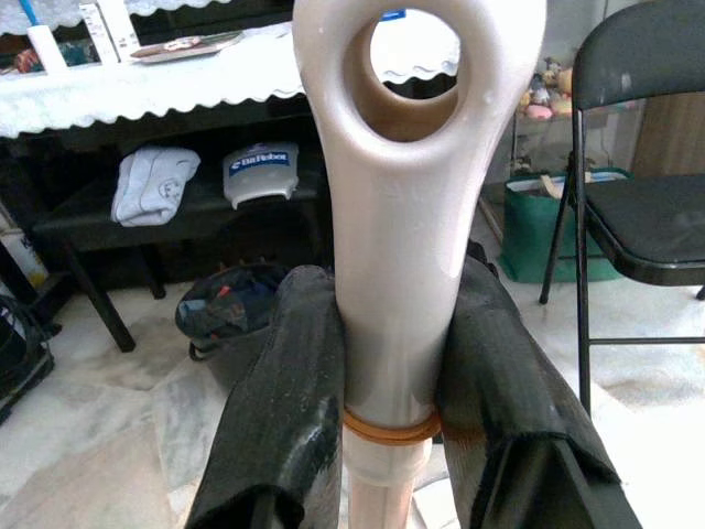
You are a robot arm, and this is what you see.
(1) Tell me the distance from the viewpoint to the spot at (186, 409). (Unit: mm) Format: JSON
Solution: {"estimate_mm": 1032}
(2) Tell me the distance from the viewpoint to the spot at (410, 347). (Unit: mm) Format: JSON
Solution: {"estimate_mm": 76}
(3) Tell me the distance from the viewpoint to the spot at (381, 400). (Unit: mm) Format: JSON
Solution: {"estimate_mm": 85}
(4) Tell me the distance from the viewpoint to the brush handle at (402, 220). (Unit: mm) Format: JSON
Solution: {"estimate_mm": 63}
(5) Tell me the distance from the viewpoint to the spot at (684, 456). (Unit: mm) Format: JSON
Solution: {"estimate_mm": 812}
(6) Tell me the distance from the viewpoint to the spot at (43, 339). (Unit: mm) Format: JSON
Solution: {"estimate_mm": 1182}
